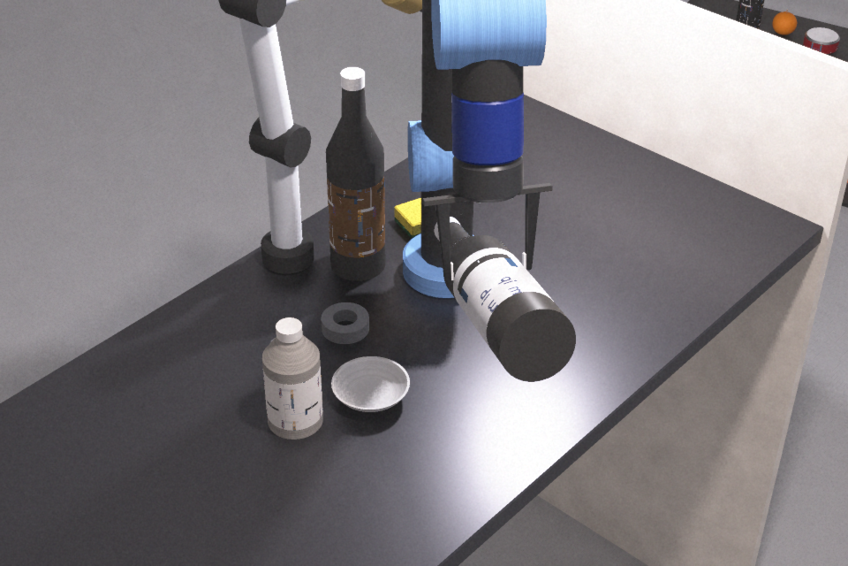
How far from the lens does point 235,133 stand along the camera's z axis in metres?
3.83

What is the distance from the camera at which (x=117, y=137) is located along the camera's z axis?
3808 millimetres

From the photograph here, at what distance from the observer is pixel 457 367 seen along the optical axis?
1.73 metres

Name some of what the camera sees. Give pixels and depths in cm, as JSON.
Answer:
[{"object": "bottle", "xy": [355, 187], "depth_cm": 177.5}]

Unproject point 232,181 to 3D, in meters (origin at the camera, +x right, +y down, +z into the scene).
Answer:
(-0.509, -0.269, 3.642)

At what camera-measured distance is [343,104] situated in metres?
1.73

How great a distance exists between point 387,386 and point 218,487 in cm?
25.4

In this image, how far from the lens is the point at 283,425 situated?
63.74 inches

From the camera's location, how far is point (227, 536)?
1512 mm

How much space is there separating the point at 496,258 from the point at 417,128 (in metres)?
0.41

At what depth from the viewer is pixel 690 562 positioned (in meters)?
2.54

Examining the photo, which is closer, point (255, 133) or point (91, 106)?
point (255, 133)

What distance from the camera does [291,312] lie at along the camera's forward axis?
5.958ft

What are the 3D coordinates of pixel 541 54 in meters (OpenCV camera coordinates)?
(0.110, -0.213, 1.280)

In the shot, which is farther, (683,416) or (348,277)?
(683,416)

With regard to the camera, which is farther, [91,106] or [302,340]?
[91,106]

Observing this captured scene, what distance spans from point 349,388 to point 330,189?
0.902ft

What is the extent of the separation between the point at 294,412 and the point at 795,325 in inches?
34.59
